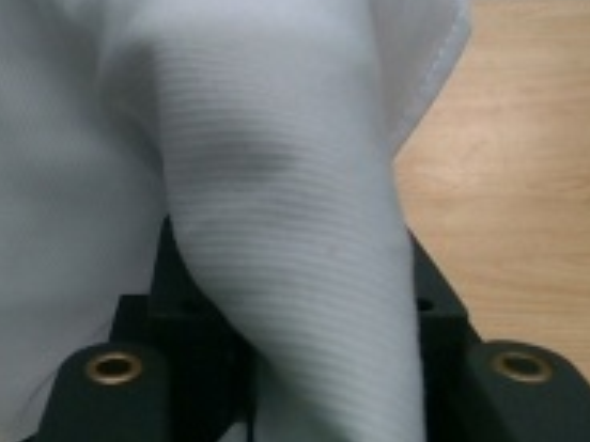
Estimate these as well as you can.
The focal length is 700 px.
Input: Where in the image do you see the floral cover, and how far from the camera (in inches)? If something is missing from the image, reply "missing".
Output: missing
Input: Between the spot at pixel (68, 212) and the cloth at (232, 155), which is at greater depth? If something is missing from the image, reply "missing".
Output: spot at pixel (68, 212)
